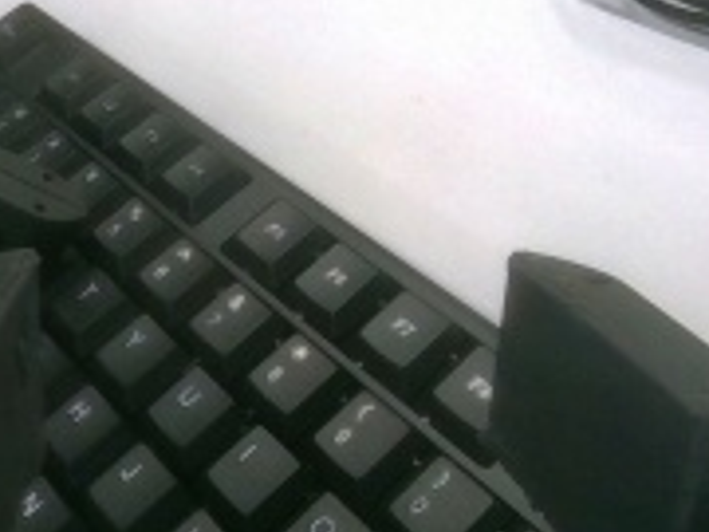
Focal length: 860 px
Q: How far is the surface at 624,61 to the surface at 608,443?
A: 18.4 cm
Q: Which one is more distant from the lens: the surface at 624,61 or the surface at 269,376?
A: the surface at 624,61
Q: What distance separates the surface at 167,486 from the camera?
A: 15.9 cm
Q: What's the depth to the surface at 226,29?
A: 27.3 cm
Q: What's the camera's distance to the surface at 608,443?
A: 8.6 cm
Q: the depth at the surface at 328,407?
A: 16.9 cm
